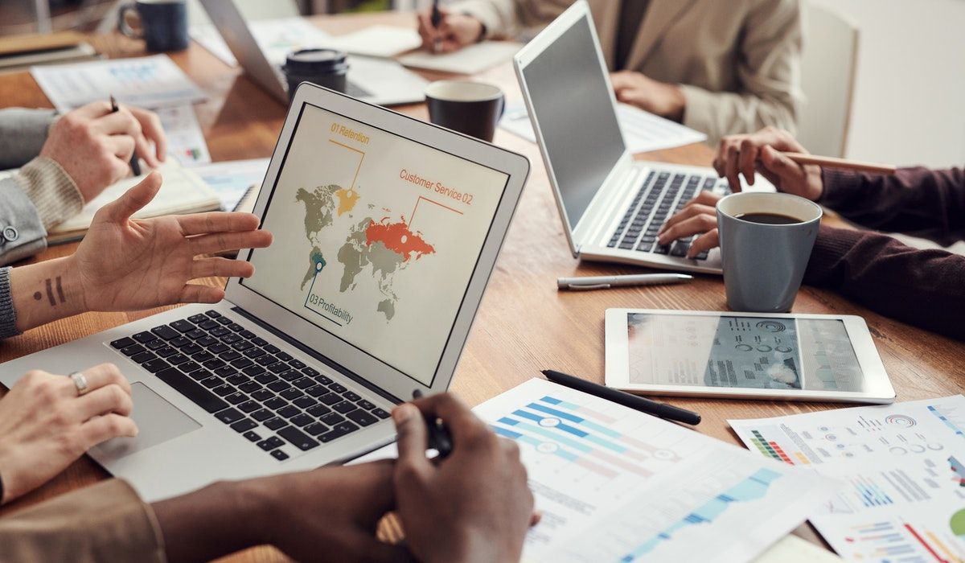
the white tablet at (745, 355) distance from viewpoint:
41.6 inches
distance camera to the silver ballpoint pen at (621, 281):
46.2 inches
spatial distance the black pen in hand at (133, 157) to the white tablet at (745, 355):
26.4 inches
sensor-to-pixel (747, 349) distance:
41.9 inches
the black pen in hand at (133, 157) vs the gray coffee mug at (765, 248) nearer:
the gray coffee mug
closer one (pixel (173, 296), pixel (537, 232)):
pixel (173, 296)
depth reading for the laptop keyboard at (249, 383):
39.0 inches
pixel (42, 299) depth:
42.3 inches
